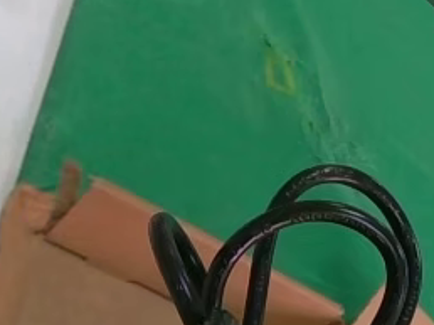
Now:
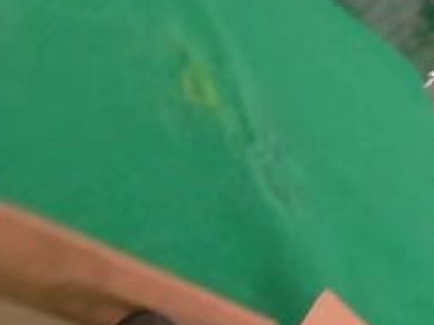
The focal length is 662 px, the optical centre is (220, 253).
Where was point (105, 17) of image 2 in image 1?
[195, 5]
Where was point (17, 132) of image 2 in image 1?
[111, 112]
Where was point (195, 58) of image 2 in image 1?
[278, 46]
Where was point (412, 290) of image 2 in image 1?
out of view
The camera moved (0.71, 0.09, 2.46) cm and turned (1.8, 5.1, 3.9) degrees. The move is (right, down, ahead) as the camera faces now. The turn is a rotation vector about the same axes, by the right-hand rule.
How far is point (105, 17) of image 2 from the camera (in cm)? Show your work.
Match in image 1: (195, 5)
Lens distortion: small
With the camera's turn undone = (195, 5) rotated by (-1.8, -5.1, -3.9) degrees = (120, 31)
Parallax in x = 120 - 105 = 15 px
Pixels from centre = 120 - 220 = -100 px
Depth = (focal length * move right - pixels from centre * move ahead) / parallax = (662 * 0.71 - (-100) * 2.46) / 15 = (470.02 - (-246)) / 15 = 716.02 / 15 = 47.7 cm
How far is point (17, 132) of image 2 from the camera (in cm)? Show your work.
Match in image 1: (111, 112)
Lens distortion: small
With the camera's turn undone = (111, 112) rotated by (-1.8, -5.1, -3.9) degrees = (41, 141)
Parallax in x = 41 - 17 = 24 px
Pixels from centre = 41 - 220 = -179 px
Depth = (focal length * move right - pixels from centre * move ahead) / parallax = (662 * 0.71 - (-179) * 2.46) / 24 = (470.02 - (-440.34)) / 24 = 910.36 / 24 = 37.9 cm
